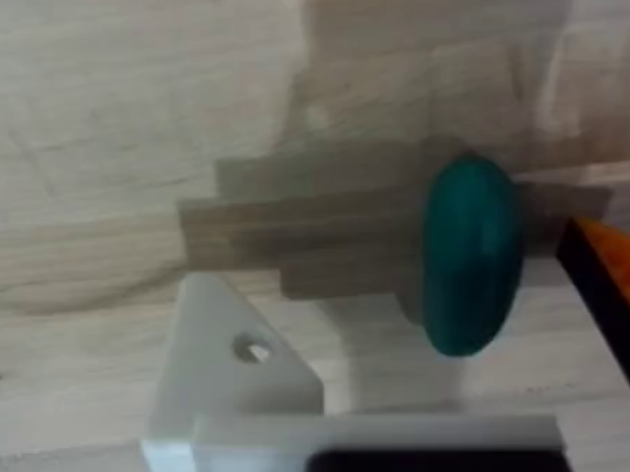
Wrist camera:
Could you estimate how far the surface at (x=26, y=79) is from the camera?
That's 13.0 centimeters.
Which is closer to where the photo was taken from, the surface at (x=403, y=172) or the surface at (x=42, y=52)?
The surface at (x=42, y=52), it seems.
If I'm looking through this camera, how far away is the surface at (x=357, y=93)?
The surface at (x=357, y=93) sits about 13.8 centimeters away.
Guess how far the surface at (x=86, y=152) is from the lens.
Roughly 14.2 centimeters from the viewpoint.
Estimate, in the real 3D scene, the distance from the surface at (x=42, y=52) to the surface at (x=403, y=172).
It's about 10.0 centimeters.
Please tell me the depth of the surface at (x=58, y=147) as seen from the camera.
Its depth is about 14.0 centimeters.
